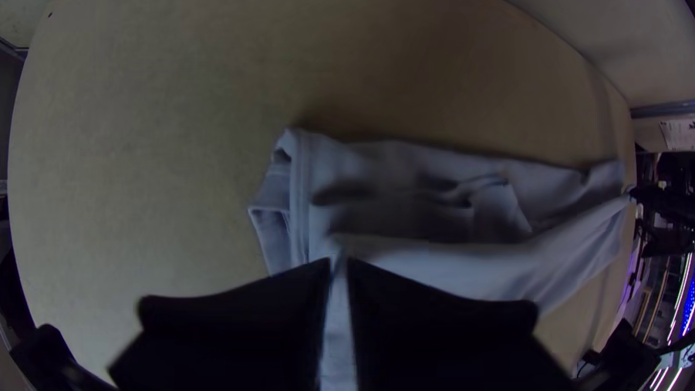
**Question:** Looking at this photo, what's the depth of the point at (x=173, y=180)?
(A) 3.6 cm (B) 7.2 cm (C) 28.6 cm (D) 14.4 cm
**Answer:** D

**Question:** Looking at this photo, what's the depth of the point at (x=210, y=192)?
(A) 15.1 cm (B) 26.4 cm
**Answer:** A

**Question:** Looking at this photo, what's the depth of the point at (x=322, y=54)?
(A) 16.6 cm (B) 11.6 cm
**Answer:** A

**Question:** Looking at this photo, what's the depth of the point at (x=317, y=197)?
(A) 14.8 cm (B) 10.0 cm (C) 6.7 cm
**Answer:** A

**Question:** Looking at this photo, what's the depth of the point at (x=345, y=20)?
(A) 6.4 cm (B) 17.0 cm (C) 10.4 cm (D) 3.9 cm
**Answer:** B

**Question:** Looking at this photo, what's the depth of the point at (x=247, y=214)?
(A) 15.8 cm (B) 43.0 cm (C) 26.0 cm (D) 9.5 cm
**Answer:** A

